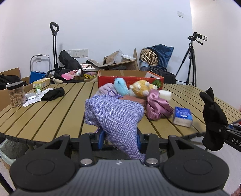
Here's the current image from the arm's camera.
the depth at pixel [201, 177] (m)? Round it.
Around 0.04 metres.
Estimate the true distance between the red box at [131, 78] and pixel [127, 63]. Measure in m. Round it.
The distance is about 0.39 metres.
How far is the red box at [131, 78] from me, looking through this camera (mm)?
Close to 515 millimetres.
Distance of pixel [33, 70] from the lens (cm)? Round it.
107 centimetres or so.
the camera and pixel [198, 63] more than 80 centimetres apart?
yes
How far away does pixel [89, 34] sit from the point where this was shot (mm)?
Pixel [89, 34] sits about 1057 millimetres away.
